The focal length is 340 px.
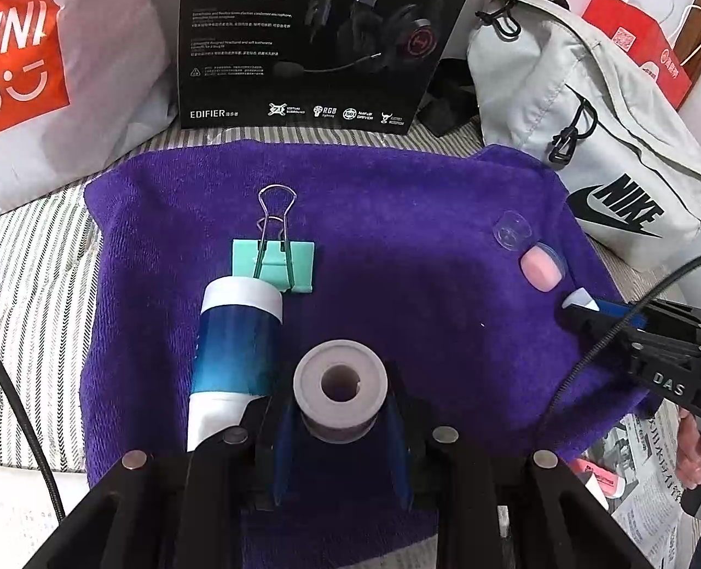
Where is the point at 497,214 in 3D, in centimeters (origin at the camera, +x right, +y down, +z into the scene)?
(11.9, -5.6, 25.1)

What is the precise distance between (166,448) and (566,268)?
301 mm

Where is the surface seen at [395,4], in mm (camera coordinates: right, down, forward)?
(36, -205, 181)

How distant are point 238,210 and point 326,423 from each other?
140 millimetres

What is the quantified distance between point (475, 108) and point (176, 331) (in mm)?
371

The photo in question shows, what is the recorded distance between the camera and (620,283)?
0.926ft

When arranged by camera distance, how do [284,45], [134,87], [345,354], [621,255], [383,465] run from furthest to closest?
[621,255] > [284,45] > [134,87] > [383,465] > [345,354]

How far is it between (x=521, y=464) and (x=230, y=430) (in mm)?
77

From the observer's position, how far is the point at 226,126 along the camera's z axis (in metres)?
0.242

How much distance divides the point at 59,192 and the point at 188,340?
0.168m

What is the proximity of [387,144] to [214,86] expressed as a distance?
0.157 metres

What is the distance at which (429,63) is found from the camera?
23.4 centimetres

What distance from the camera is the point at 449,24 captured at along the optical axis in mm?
201

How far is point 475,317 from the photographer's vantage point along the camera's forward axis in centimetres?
19.5

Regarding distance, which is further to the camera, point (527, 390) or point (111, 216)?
point (527, 390)

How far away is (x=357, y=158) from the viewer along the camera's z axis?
0.203m

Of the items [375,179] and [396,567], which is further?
[375,179]

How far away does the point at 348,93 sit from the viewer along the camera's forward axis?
24.7 centimetres

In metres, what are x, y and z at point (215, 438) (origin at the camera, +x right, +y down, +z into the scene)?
(-0.034, 0.039, 0.074)

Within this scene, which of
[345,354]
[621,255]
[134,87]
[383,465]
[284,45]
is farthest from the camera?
[621,255]

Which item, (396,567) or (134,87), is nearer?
(396,567)

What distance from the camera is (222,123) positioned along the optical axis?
0.782 ft

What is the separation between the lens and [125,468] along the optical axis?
0.058 meters
